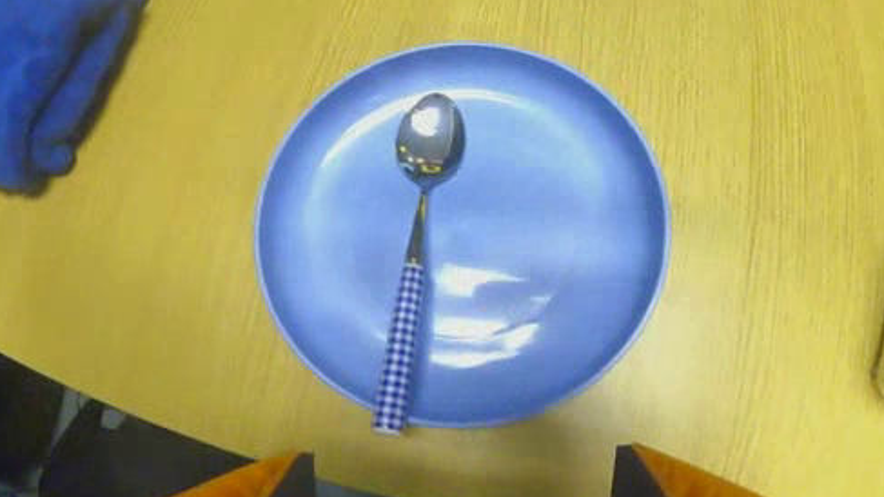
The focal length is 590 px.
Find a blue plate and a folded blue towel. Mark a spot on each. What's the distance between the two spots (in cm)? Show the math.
Blue plate: pixel (547, 211), depth ≈ 30.1 cm
Folded blue towel: pixel (31, 71), depth ≈ 28.3 cm
Offset across the image ≈ 32.9 cm
Depth offset = 30.1 - 28.3 = 1.8 cm
Distance = √(offset across the image² + depth offset²) = √(32.9² + 1.8²) = 32.9 cm
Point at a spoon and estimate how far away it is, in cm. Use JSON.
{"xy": [416, 247], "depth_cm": 29.8}
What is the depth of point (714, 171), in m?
0.305
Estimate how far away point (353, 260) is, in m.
0.302
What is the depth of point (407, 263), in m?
0.296
